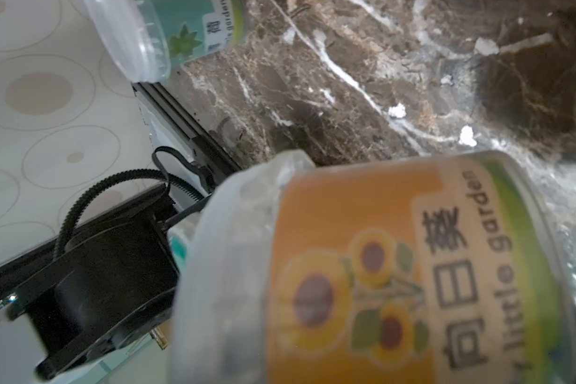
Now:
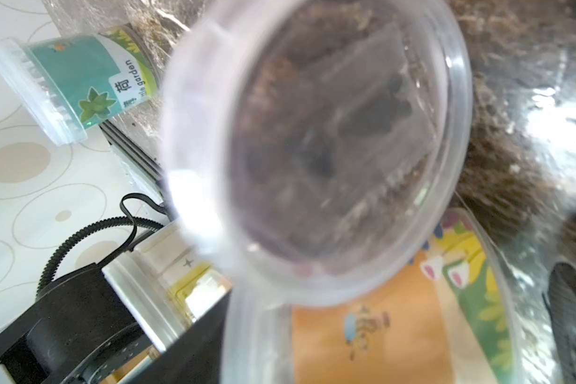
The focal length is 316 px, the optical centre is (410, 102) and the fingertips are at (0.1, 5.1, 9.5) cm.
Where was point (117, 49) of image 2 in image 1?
out of view
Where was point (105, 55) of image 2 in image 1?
out of view
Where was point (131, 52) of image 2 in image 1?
out of view
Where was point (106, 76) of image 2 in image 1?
[200, 13]
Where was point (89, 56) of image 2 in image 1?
out of view
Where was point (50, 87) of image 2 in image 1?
[148, 13]
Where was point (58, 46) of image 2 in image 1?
out of view
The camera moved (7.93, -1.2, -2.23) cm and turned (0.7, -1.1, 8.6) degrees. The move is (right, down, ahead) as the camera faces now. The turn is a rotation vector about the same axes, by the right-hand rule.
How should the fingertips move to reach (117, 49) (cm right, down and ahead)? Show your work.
In image 1: out of view, so can't triangulate
Depth by eye ≈ 22.2 cm
Right of the camera ≈ -20.7 cm
Down from the camera ≈ -3.5 cm
Offset = (right, down, depth) - fingertips = (-20.7, -3.5, 22.2) - (0.1, 5.1, 9.5) = (-20.8, -8.6, 12.7) cm
Between the fingers? no
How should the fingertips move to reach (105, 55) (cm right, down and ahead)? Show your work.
In image 1: out of view, so can't triangulate
Depth by eye ≈ 21.6 cm
Right of the camera ≈ -20.9 cm
Down from the camera ≈ -3.0 cm
Offset = (right, down, depth) - fingertips = (-20.9, -3.0, 21.6) - (0.1, 5.1, 9.5) = (-21.0, -8.1, 12.1) cm
Between the fingers? no
